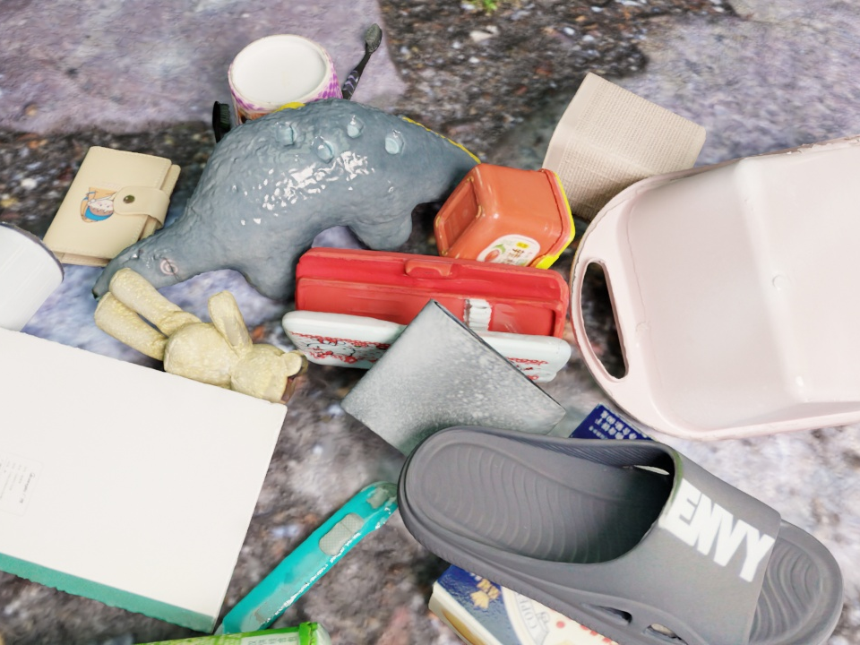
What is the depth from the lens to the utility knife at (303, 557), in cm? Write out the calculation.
Opposite edges: (225, 634), (395, 483)
Actual size parallel to the image plane ≈ 14.8 cm
Apparent size = √((395 - 225)² + (634 - 483)²) = 227 px
Focal length ≈ 820 px
Distance from the camera = focal length × actual size / apparent size = 820 × 14.8 / 227 = 53.5 cm
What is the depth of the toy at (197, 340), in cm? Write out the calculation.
Opposite edges: (96, 306), (305, 363)
Actual size parallel to the image plane ≈ 15.4 cm
Apparent size = √((305 - 96)² + (363 - 306)²) = 217 px
Distance from the camera = focal length × actual size / apparent size = 820 × 15.4 / 217 = 58.2 cm
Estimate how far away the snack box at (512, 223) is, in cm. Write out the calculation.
Opposite edges: (433, 223), (574, 223)
Actual size parallel to the image plane ≈ 10.8 cm
Apparent size = 574 - 433 = 141 px
Distance from the camera = focal length × actual size / apparent size = 820 × 10.8 / 141 = 62.8 cm
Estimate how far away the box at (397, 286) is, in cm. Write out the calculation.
Opposite edges: (282, 324), (570, 346)
Actual size parallel to the image plane ≈ 20.6 cm
Apparent size = √((570 - 282)² + (346 - 324)²) = 289 px
Distance from the camera = focal length × actual size / apparent size = 820 × 20.6 / 289 = 58.4 cm
